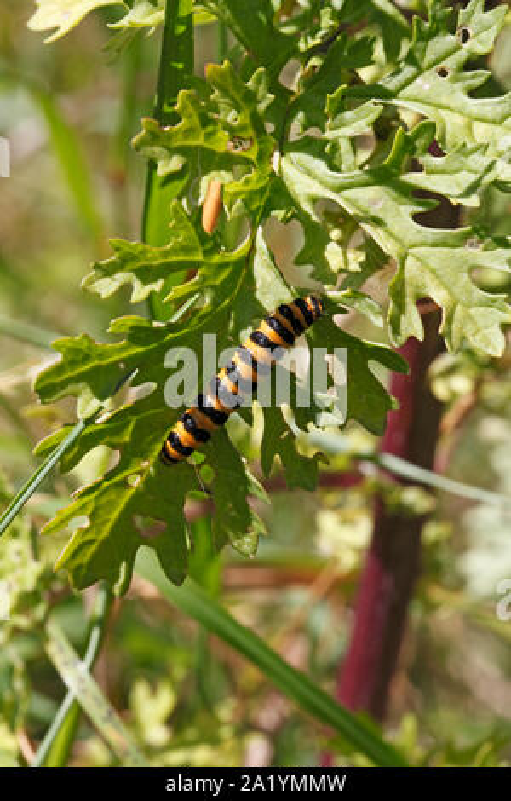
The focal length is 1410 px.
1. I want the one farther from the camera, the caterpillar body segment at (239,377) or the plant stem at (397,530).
the plant stem
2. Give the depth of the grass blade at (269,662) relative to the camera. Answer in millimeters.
187 millimeters
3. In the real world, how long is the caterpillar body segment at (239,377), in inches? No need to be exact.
1 inch
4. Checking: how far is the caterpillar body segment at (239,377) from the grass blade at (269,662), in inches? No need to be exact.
2 inches
